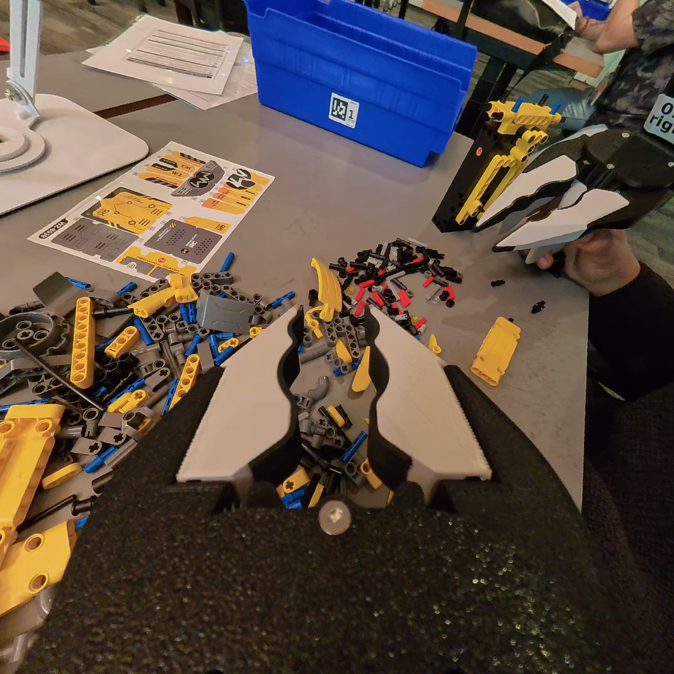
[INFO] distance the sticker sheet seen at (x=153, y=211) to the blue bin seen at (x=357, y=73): 299 mm
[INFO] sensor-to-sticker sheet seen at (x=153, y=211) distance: 265 mm
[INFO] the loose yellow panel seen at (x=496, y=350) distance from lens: 244 mm
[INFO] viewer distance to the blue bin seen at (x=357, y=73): 349 mm
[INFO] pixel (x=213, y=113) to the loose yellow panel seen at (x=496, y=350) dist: 460 mm
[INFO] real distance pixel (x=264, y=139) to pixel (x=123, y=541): 443 mm
